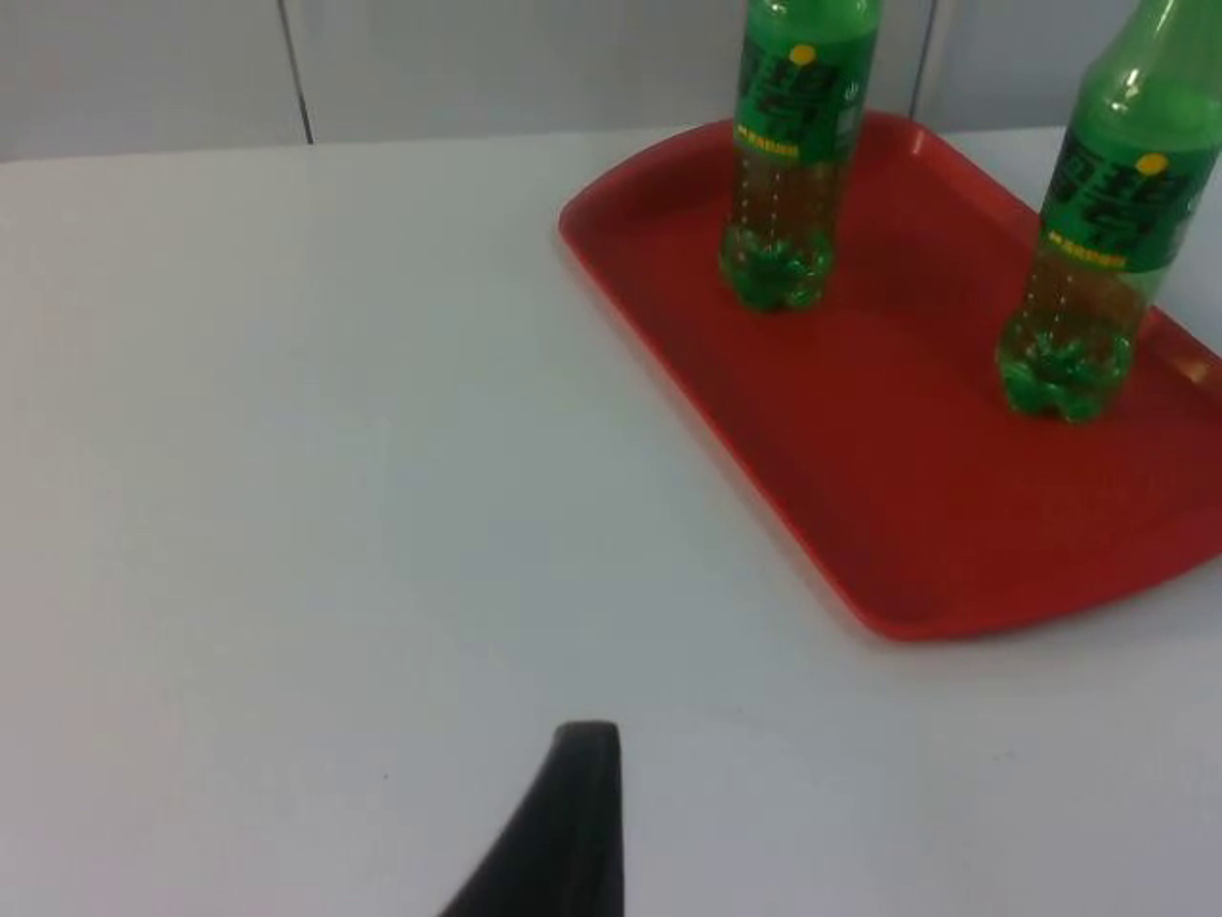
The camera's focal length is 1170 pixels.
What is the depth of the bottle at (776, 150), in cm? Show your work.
Physical size ≈ 5.5 cm
Endpoints: (736, 145), (848, 159)
Apparent size = √((848 - 736)² + (159 - 145)²) = 113 px
Depth = focal length · physical size / apparent size = 1170 · 5.5 / 113 = 56.9 cm
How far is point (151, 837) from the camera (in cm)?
42.6
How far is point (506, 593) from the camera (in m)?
0.503
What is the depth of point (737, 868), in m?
0.421
